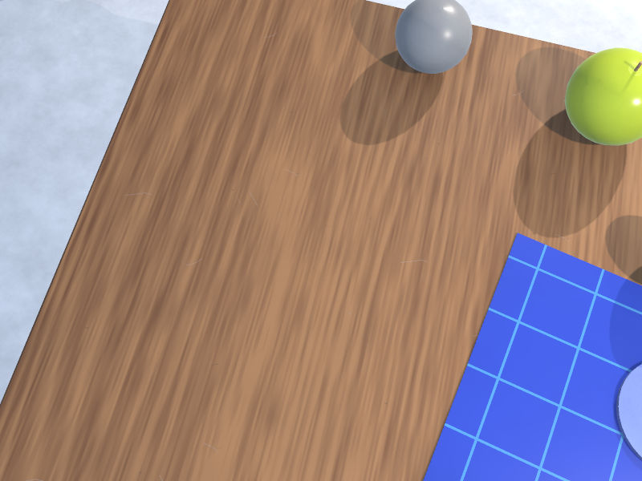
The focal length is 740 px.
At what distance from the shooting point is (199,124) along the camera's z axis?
0.633m

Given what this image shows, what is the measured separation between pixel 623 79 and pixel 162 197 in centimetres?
38.3

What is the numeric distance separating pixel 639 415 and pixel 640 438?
16mm

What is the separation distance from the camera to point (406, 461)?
531 millimetres

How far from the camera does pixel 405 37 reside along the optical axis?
0.625 m

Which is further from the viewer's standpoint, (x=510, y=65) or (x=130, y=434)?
(x=510, y=65)

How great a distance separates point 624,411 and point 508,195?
19.4cm

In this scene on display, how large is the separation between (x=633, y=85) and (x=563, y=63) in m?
0.107

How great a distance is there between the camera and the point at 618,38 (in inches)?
61.66

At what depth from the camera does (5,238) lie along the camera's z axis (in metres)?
1.306

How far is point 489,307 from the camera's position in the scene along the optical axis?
58.0 centimetres

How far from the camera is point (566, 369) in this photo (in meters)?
0.563

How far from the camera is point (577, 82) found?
60.9cm

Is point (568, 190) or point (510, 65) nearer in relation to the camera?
point (568, 190)

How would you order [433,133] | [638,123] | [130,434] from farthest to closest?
1. [433,133]
2. [638,123]
3. [130,434]

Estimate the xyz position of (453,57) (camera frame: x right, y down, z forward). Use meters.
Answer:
(0.112, -0.156, 0.626)

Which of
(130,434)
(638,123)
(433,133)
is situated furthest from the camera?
(433,133)

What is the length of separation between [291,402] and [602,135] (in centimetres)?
33.4

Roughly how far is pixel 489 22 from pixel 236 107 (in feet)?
3.524

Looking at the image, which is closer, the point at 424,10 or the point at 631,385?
the point at 631,385

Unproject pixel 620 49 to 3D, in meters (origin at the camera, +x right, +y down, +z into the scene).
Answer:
(0.247, -0.158, 0.606)

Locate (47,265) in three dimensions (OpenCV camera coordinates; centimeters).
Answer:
(-47.9, 4.4, 129.1)

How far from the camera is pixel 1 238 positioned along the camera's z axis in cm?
130.6
